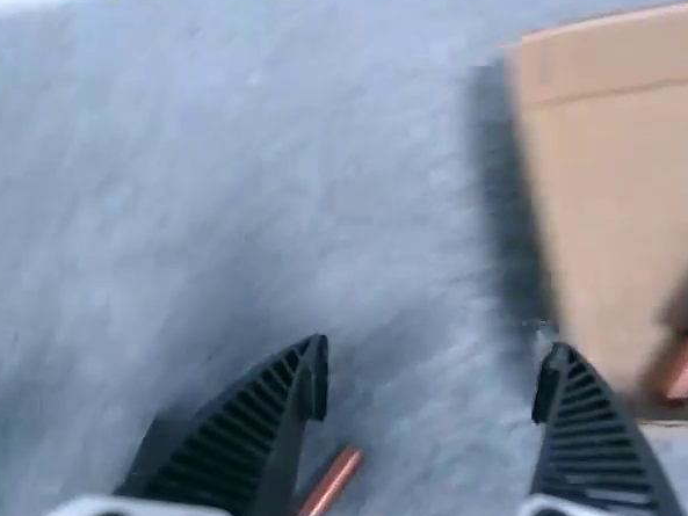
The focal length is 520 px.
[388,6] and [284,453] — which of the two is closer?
[284,453]

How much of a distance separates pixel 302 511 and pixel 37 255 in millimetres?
194

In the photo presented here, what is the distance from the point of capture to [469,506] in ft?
0.572

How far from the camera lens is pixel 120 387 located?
23.1 cm

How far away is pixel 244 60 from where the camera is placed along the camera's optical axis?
0.306m

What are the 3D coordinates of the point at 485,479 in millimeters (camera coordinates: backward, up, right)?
(-176, -75, 48)

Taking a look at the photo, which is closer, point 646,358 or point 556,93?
point 646,358

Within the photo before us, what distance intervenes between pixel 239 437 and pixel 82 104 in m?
0.301

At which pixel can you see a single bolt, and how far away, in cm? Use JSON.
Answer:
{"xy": [328, 489], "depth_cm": 18.4}

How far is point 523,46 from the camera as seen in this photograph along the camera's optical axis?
204mm

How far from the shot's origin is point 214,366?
22.3 centimetres

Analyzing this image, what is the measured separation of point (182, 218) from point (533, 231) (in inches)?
6.55

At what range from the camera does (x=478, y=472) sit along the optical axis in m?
0.178

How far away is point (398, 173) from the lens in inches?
9.51

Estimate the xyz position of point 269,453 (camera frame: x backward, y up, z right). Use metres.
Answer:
(-0.091, -0.033, -0.013)

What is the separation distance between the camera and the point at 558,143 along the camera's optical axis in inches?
8.81

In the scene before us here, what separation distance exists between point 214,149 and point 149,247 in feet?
0.203

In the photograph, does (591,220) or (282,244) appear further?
(282,244)
